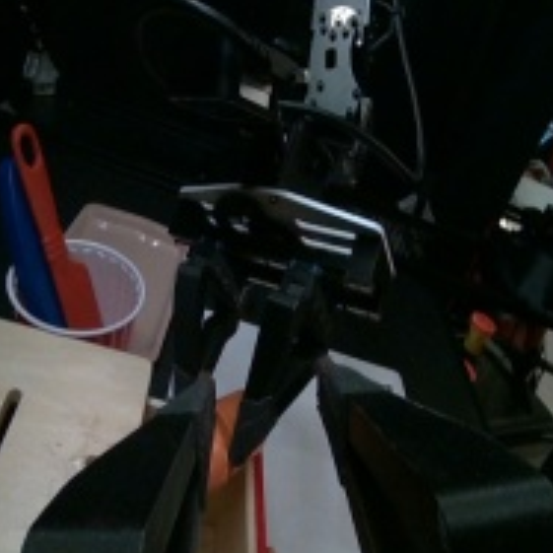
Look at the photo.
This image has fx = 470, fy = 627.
Query: The spot at pixel (332, 510) vs the spot at pixel (459, 193): is the first one nearer the camera?
Result: yep
Query: How far back from the lens is the spot at pixel (34, 7), in millimetres?
Result: 726mm
Query: The spot at pixel (93, 344) is it farther from camera than the spot at pixel (492, 164)?
Result: nope
Query: How far does the camera sit from the spot at pixel (498, 391), in millimetres?
Result: 926mm
Query: Depth reading at the spot at pixel (93, 311), in millimetres?
Result: 387mm
Query: Estimate the true distance between the spot at pixel (332, 510) and the spot at pixel (93, 311). (in millimetres)
Result: 243mm
Query: I'd like to know the distance between the spot at pixel (492, 164) and the spot at pixel (498, 391). (in millimetres)
Result: 347mm
